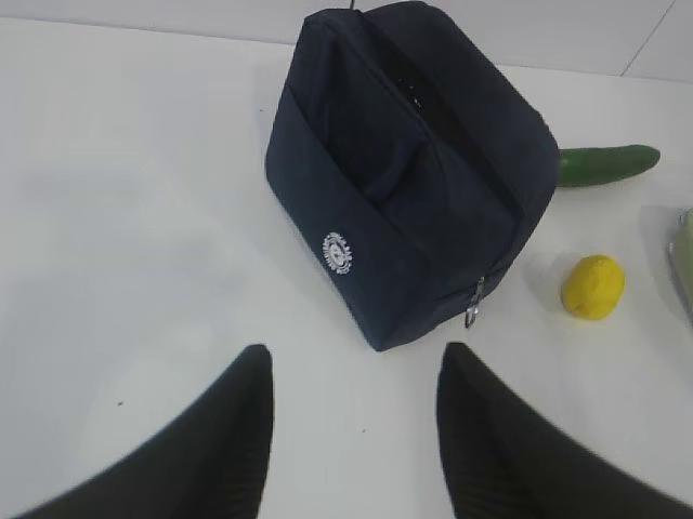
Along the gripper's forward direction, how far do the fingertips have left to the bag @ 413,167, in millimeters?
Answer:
237 mm.
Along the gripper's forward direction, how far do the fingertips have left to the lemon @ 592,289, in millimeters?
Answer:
336 mm.
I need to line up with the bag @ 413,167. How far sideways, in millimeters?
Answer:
Right: 38 mm.
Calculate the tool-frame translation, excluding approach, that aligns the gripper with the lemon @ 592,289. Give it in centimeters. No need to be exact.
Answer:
Right: 22 cm; down: 14 cm.
